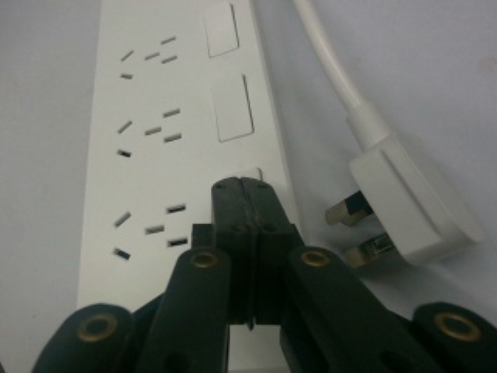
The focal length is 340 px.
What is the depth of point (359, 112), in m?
0.112
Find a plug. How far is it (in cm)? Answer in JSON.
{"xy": [407, 195], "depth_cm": 9.0}
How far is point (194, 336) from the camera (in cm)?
5.3
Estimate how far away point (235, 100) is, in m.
0.134
